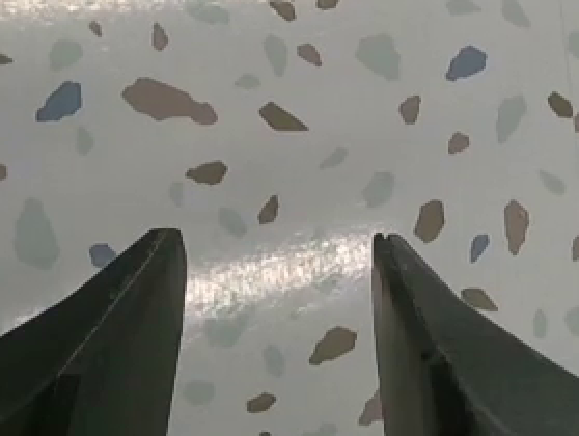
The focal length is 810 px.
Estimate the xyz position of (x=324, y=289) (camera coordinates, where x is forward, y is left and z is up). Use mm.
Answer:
(287, -12, -24)

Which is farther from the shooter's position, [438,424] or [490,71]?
[490,71]

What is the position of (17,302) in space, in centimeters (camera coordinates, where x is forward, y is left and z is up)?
(24.8, 8.1, -2.4)

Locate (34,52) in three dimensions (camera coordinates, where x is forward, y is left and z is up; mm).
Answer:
(241, 77, 50)

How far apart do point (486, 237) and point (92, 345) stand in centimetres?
23.8

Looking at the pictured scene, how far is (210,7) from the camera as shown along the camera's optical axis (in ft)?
0.853

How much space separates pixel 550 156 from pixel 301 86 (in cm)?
11.2

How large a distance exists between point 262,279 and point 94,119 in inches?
3.03

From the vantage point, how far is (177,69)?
0.846 feet

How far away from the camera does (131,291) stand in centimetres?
11.2

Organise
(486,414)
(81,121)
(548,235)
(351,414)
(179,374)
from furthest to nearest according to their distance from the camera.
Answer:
(548,235), (351,414), (179,374), (81,121), (486,414)

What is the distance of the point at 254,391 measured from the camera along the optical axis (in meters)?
0.281

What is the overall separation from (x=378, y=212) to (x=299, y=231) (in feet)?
0.102

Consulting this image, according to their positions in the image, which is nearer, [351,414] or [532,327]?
[351,414]

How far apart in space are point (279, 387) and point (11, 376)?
204mm

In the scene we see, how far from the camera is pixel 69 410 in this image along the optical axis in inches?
3.16

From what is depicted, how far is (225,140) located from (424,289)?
6.40 inches

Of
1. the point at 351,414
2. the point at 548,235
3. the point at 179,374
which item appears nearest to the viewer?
the point at 179,374

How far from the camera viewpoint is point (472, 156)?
30.5 centimetres

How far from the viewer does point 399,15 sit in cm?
28.7

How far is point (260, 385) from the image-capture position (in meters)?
0.282

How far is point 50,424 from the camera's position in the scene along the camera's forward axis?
7.6cm

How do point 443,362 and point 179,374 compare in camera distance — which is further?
point 179,374
